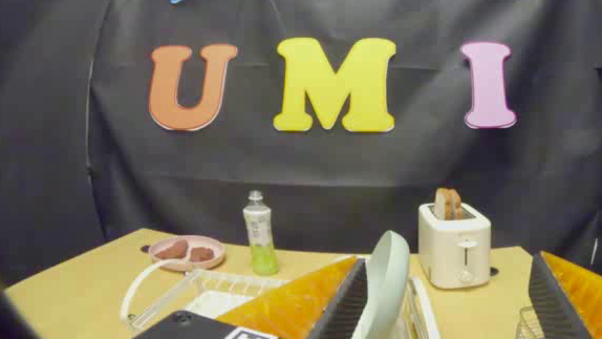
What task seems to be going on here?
Handling dishes at a dish rack

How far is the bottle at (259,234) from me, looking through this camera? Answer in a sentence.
The bottle at (259,234) lies at roughly 0.771 m from the camera.

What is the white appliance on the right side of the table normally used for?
It is normally used for toasting slices of bread.

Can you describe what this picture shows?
A gripper's orange fingers reach over a table with a dish rack, a pink plate of brown food, a bottle and a toaster, in front of a black backdrop with colourful letters.

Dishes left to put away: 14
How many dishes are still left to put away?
There are 14 dishes left to put away.

